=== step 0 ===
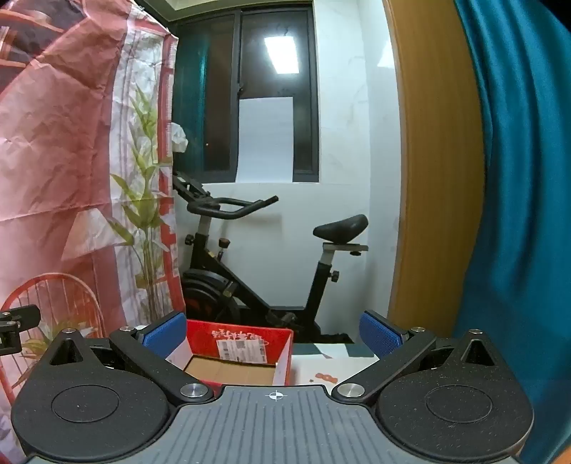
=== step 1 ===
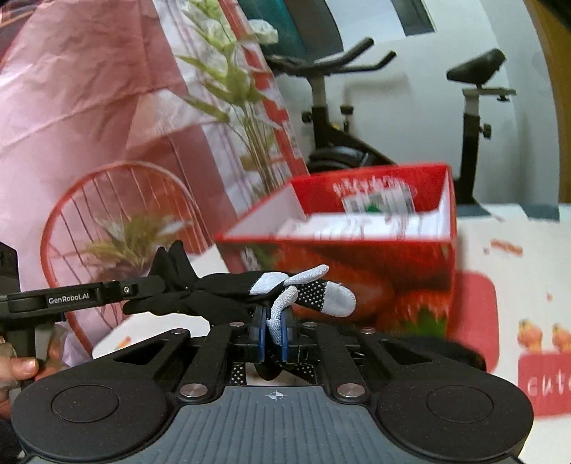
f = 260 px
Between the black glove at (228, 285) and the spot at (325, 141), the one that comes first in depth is the black glove at (228, 285).
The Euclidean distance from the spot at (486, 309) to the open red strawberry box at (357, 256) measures 0.19 meters.
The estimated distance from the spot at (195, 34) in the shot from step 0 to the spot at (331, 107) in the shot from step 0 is 1.22 meters.
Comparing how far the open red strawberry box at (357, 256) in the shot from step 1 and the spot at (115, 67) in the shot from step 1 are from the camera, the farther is the spot at (115, 67) in the shot from step 1.
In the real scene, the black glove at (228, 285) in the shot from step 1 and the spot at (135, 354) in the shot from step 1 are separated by 0.10 meters, point to point.
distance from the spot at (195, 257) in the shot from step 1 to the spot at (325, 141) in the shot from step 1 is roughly 0.69 meters
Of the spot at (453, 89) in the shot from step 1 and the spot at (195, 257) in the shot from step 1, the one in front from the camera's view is the spot at (195, 257) in the shot from step 1.
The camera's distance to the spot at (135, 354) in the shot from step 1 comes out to 0.07 meters.
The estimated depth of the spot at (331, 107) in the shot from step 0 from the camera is 1.26 meters.
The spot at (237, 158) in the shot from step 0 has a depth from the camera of 1.54 meters.
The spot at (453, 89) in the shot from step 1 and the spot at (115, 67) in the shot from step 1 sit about 1.19 meters from each other.
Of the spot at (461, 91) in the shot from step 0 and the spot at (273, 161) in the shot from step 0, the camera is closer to the spot at (461, 91) in the shot from step 0.
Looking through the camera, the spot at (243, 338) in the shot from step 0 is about 0.66 meters away.
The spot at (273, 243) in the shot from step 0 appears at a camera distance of 1.47 meters.
